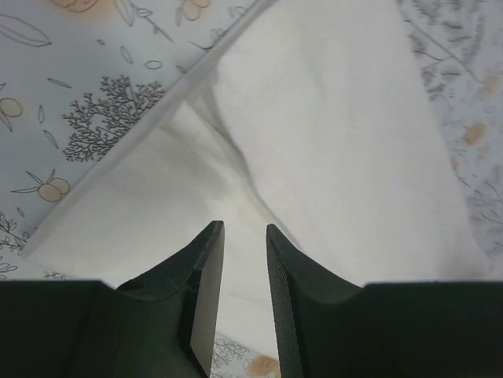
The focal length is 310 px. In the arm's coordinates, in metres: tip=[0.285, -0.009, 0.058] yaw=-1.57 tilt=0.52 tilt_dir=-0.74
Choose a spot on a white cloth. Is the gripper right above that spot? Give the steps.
White cloth: pixel (310, 135)
Going straight down, the gripper lands at: (215, 187)
Gap right in the picture ≈ 0.062 m
Gap up in the picture ≈ 0.025 m
Picture right, in the arm's axes = (cos(yaw), sin(yaw)) = (cos(-1.57), sin(-1.57)) = (0.001, -1.000)
Picture up, in the arm's axes = (-sin(yaw), cos(yaw)) = (1.000, 0.001)
Move = gap right × picture right + gap up × picture up = 0.062 × (0.001, -1.000) + 0.025 × (1.000, 0.001) = (0.025, -0.062) m
Target = tip + move = (0.285, -0.009) + (0.025, -0.062) = (0.310, -0.071) m
Length of the move = √(0.025² + (-0.062)²) = 0.067 m
Lined up (within 0.02 m)? 0.067 ≥ 0.02, so no
